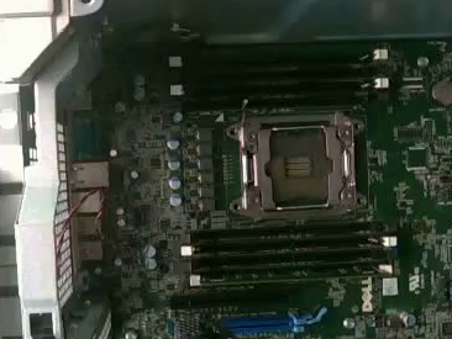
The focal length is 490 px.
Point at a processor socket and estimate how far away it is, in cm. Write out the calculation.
Pixel: (297, 158)
Endpoints: (242, 167), (354, 164)
Span in the image = √((354 − 242)² + (167 − 164)²) = 112 px
True span ≈ 8.3 cm
Distance = focal length × true span ÷ span in the image = 490 × 8.3 ÷ 112 = 36.3 cm
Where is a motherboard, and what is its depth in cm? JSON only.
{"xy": [283, 216], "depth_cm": 35.9}
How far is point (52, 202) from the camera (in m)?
0.216
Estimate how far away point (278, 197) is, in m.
0.359
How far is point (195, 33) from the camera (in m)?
0.328
